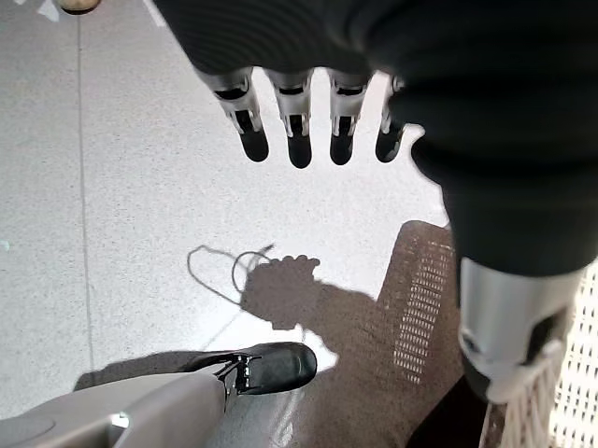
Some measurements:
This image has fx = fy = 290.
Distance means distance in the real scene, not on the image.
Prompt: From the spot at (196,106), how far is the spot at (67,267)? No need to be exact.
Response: ~363 millimetres

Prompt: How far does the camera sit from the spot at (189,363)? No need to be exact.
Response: ~457 millimetres

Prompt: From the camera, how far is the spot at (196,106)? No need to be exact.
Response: ~575 millimetres

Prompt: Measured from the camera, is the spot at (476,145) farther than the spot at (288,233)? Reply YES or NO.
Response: NO

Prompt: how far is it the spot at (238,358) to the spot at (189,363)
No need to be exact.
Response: ~98 millimetres

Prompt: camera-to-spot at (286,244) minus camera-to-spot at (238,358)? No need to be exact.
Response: ~105 millimetres

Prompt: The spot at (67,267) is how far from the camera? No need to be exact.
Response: ~471 millimetres

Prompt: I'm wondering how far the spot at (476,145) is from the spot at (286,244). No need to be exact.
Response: ~472 millimetres

